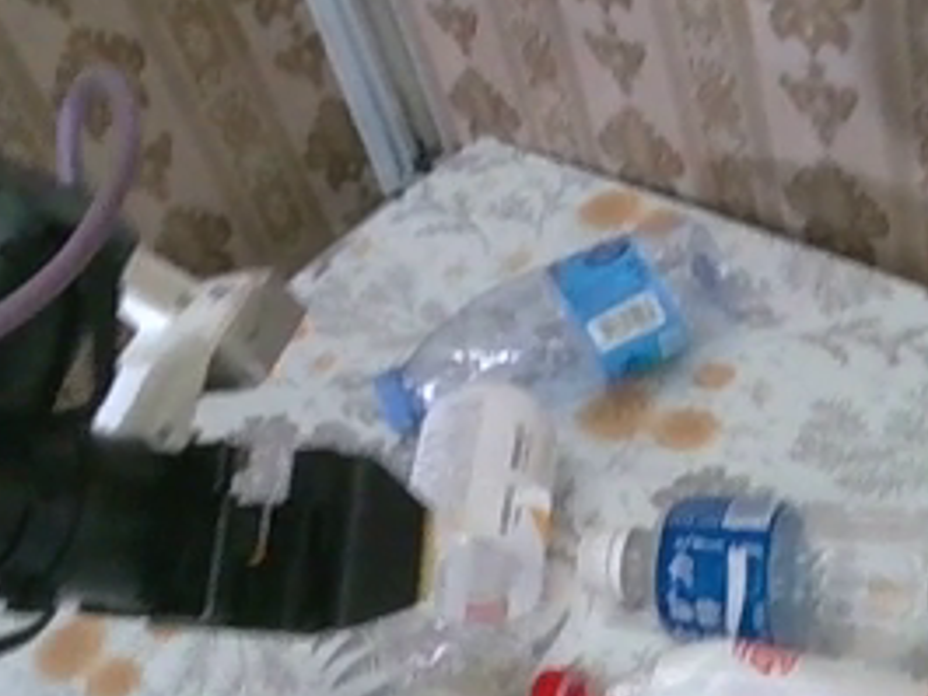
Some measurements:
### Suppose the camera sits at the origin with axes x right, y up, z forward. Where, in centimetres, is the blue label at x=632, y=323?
[8.8, 1.3, 69.6]

